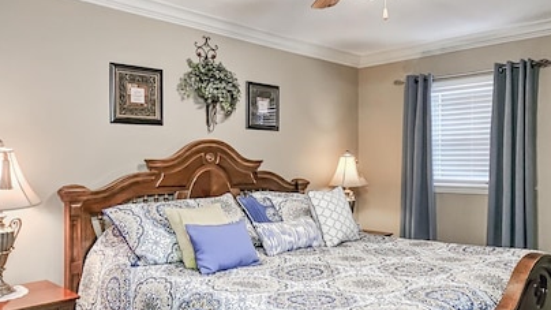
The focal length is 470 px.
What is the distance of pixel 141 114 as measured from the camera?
3.30m

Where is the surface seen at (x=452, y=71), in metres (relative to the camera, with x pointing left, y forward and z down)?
(-1.62, 4.40, -0.76)

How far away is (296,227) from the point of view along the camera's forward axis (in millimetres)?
3201

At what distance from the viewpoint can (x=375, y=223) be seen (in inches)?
193

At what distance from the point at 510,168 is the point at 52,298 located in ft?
11.3

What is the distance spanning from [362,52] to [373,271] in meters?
2.91

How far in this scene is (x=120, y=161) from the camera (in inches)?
126

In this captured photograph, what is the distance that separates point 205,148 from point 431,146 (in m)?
2.15

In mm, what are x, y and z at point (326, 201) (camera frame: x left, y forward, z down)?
(-374, 3464, 342)

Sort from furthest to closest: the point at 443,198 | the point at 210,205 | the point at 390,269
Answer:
1. the point at 443,198
2. the point at 210,205
3. the point at 390,269

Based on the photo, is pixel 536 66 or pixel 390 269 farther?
pixel 536 66

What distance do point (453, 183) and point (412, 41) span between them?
1.37 m

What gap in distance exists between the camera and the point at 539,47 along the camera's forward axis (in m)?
3.89

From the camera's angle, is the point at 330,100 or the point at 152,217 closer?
the point at 152,217

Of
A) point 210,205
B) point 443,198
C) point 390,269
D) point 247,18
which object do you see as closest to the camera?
point 390,269

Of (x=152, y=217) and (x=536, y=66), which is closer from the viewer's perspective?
(x=152, y=217)

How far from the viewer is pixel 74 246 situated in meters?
2.87

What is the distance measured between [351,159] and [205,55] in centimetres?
172

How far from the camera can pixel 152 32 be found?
338 cm

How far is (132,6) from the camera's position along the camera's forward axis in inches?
128

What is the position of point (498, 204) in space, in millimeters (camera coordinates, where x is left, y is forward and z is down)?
(-1849, 3934, 410)

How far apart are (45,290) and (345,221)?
2010mm

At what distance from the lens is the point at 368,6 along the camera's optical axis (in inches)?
136
